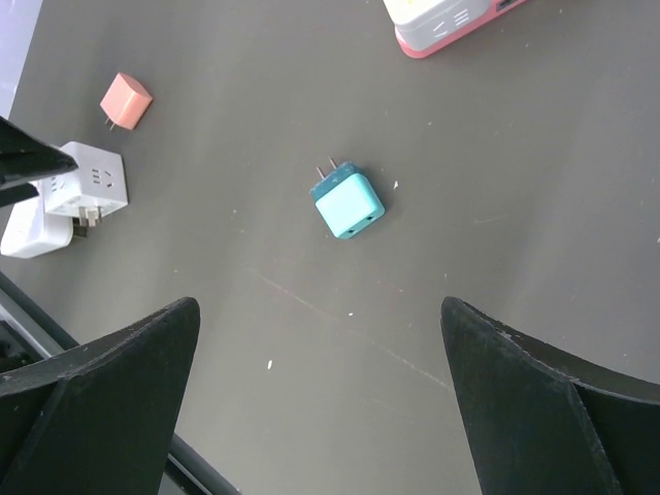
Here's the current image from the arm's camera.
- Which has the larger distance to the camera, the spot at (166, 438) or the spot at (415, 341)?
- The spot at (415, 341)
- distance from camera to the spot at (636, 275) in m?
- 0.240 meters
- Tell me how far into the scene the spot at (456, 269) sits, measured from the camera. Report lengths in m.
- 0.287 meters
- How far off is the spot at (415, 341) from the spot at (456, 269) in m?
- 0.061 meters
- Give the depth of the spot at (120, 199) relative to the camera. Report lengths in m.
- 0.436 meters
